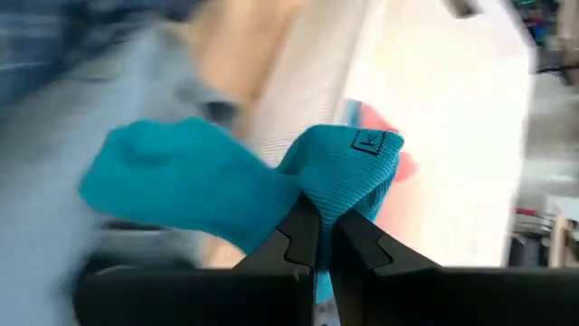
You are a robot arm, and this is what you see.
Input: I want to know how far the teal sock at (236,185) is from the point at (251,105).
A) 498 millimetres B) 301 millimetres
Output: B)
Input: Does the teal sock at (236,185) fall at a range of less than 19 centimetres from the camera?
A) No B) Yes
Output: B)
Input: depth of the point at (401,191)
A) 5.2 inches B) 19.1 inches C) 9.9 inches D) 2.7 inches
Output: B)
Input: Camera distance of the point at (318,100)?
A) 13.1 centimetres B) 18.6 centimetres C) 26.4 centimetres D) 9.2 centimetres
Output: C)
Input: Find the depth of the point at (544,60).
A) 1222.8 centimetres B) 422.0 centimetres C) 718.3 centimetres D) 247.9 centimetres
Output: D)
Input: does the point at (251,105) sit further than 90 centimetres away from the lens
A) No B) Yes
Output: A)
